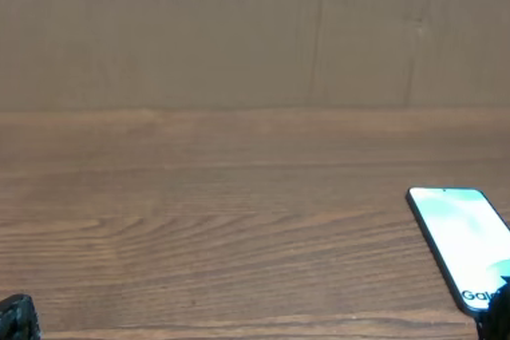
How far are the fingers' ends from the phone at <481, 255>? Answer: 323 millimetres.
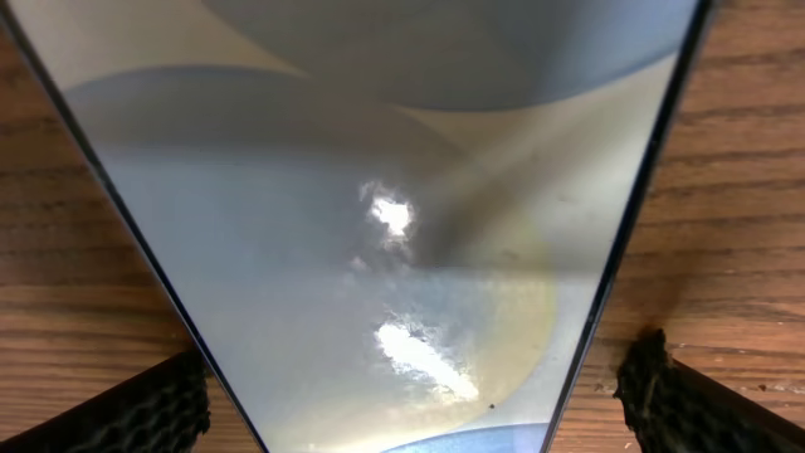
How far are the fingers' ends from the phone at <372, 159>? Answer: 58 millimetres.
